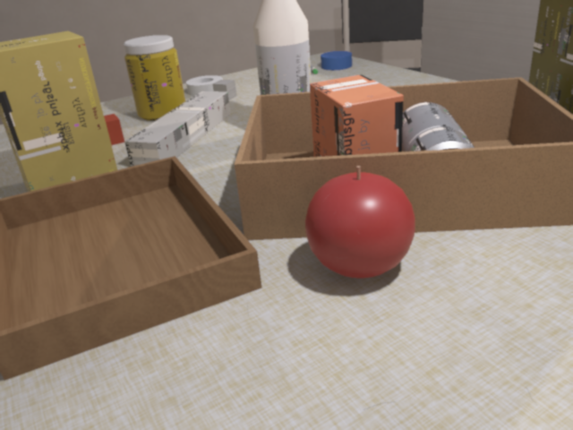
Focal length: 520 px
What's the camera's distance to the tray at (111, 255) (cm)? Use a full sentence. Relative to the camera, the tray at (111, 255) sits at a depth of 46.1 cm.
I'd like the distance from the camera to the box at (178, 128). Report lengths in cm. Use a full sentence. The box at (178, 128) has a depth from the camera of 65.8 cm.
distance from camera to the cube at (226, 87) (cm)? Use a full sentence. The cube at (226, 87) has a depth from the camera of 85.4 cm.
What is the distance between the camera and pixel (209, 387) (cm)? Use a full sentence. Pixel (209, 387) appears at a camera distance of 32.2 cm.
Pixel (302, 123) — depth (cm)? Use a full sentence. Looking through the camera, pixel (302, 123) is about 61.8 cm away.
